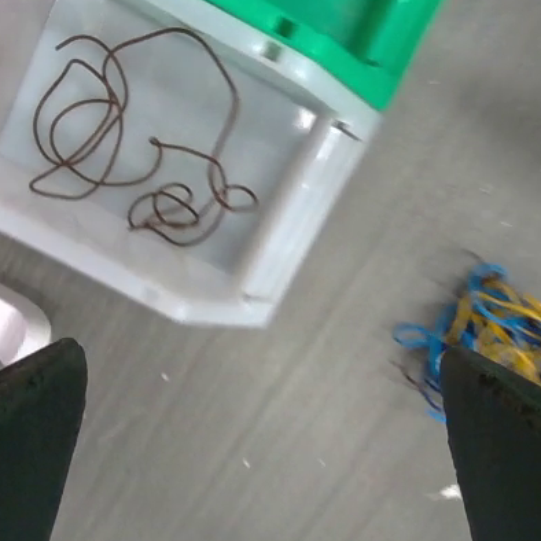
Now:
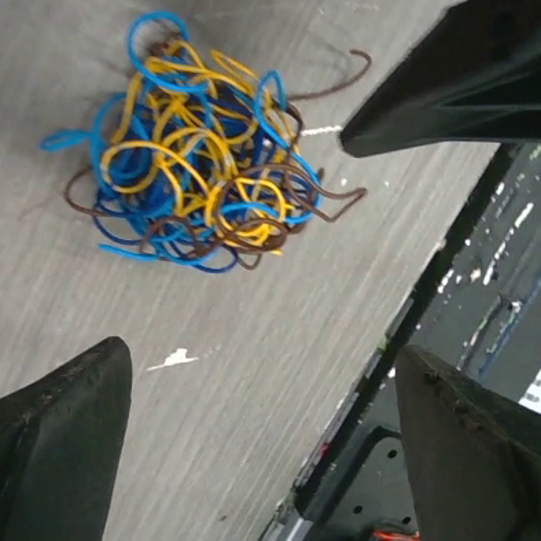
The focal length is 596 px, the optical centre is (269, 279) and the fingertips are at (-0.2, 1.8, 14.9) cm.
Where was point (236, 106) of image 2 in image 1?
[536, 329]
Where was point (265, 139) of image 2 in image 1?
out of view
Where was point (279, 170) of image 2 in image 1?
out of view
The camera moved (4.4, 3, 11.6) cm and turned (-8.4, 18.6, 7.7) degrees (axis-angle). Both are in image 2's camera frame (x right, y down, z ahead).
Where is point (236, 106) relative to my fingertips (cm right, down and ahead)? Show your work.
Same point in image 1: (536, 329)
Lens distortion: small
Without the rotation = (536, 329) rotated by (8.4, -18.6, -7.7) degrees = (325, 220)
Parallax in y = 220 - 106 = 114 px
Pixels from centre = 220 - 279 = -59 px
Depth = (focal length × move down - pixels from centre × move ahead) / parallax = (596 × 3 - (-59) × 11.6) / 114 = (1788 - (-684.4)) / 114 = 2472.4 / 114 = 21.7 cm
Right of the camera = (x - centre x) × depth / focal length = (236 - 269) × 21.7 / 596 = -1.2 cm
Down from the camera = (y - centre y) × depth / focal length = (106 - 279) × 21.7 / 596 = -6.3 cm
From the fingertips = (right, down, depth) - fingertips = (-1.2, -6.3, 21.7) - (-0.2, 1.8, 14.9) = (-1.0, -8.1, 6.8) cm
Between the fingers? no
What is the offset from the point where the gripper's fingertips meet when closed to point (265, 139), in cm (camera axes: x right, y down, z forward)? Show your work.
Same point in image 1: out of view, so can't triangulate
Estimated depth ≈ 20.7 cm
Right of the camera = (x - centre x) × depth / focal length = (265 - 269) × 20.7 / 596 = -0.1 cm
Down from the camera = (y - centre y) × depth / focal length = (139 - 279) × 20.7 / 596 = -4.9 cm
From the fingertips = (right, down, depth) - fingertips = (-0.1, -4.9, 20.7) - (-0.2, 1.8, 14.9) = (0.1, -6.7, 5.8) cm
Between the fingers? no
